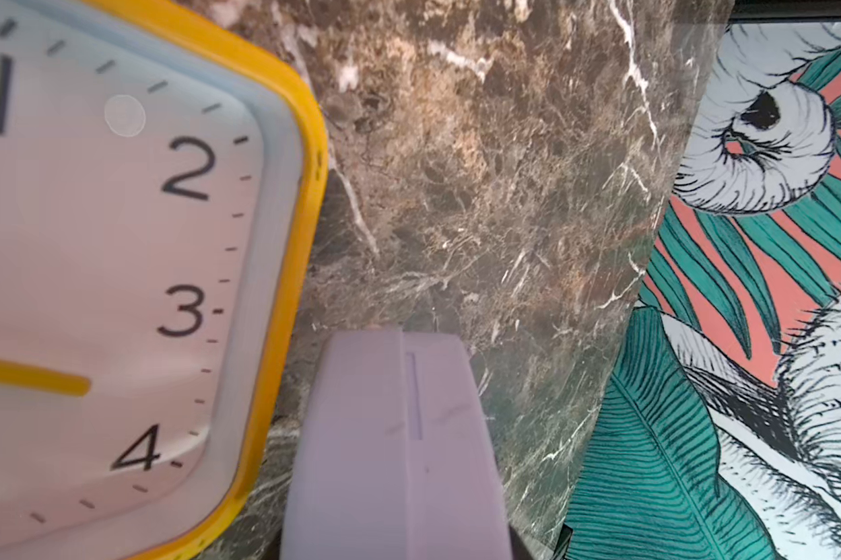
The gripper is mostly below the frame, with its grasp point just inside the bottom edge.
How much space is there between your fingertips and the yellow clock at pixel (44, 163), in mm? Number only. 91
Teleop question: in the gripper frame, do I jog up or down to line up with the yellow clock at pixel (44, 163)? up
